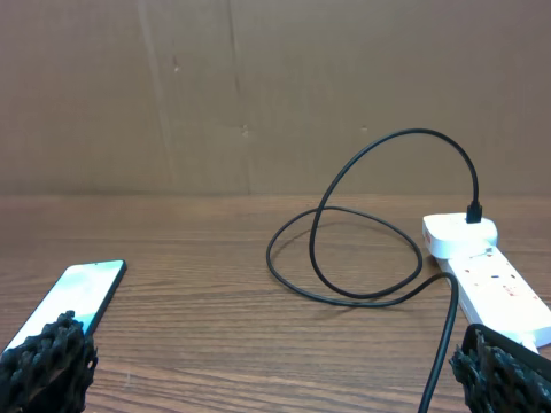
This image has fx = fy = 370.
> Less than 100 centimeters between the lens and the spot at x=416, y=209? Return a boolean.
true
